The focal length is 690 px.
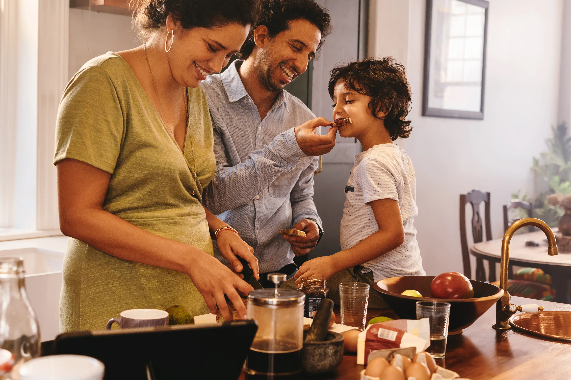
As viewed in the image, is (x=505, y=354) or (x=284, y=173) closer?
(x=505, y=354)

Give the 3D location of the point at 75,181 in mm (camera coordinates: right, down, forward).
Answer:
(-446, -18, 1450)

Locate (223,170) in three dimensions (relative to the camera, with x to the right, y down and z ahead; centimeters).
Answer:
(-18, -6, 205)

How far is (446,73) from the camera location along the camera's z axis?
5006mm

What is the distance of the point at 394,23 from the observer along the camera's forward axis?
3834 mm

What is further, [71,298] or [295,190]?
[295,190]

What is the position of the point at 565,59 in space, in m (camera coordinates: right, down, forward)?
(2.72, -1.27, 6.74)

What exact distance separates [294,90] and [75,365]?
2769mm

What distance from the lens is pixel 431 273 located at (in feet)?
16.3

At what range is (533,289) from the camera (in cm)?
428

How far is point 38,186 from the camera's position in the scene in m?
3.14

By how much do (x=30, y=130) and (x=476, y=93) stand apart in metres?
3.55

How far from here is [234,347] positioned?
102 cm

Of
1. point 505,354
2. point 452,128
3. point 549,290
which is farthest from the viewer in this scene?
point 452,128

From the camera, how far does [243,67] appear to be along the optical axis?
226cm

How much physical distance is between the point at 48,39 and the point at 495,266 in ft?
12.3

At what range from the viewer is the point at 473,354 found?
153 cm

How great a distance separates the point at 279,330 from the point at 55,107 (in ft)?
7.50

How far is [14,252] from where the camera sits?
2.88 meters

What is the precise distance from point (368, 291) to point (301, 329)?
14.7 inches

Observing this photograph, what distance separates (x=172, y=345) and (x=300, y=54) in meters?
1.38

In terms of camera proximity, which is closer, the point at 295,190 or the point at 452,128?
the point at 295,190

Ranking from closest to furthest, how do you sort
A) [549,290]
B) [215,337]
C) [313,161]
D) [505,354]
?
[215,337], [505,354], [313,161], [549,290]
